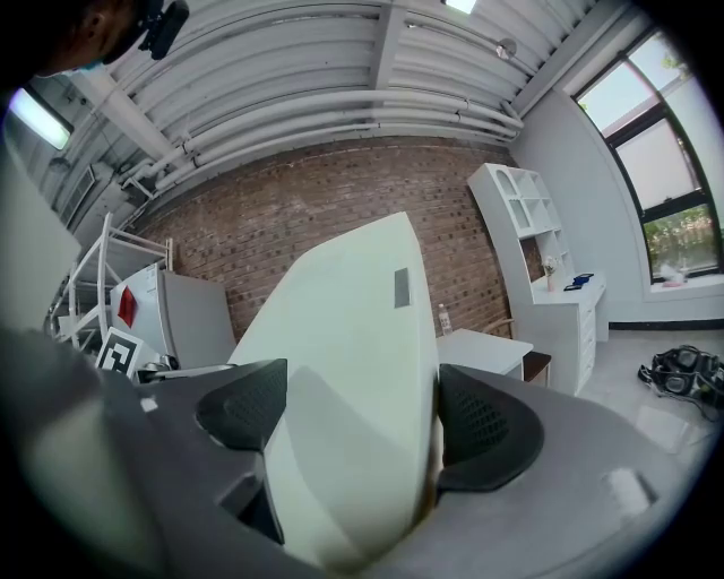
1. depth from camera for the surface at column 346, row 386
[mm]
around 80mm
2. What's the range from the camera to the surface at column 216, row 184? [mm]
around 1118mm
3. nearer the camera? the surface at column 201, row 295 or the surface at column 287, row 135
the surface at column 201, row 295
4. Estimate the camera's range to the surface at column 226, row 169. [mm]
around 1132mm
5. please estimate depth for the surface at column 451, row 294
[mm]
around 1219mm
6. Give me the depth of the surface at column 417, row 163. [mm]
around 1312mm
